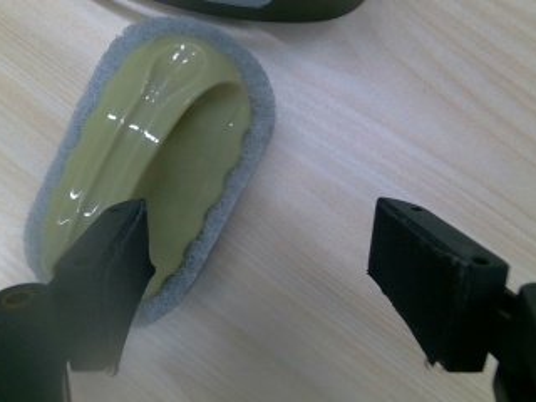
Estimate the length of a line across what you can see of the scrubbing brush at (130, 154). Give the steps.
Actual size: about 7.7 cm
Endpoints: (69, 124), (231, 205)
Size in pixels = sqrt((231 - 69)^2 + (205 - 124)^2) = 181 px
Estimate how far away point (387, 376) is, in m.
0.177
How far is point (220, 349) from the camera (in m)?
0.181
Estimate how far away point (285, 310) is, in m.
0.178
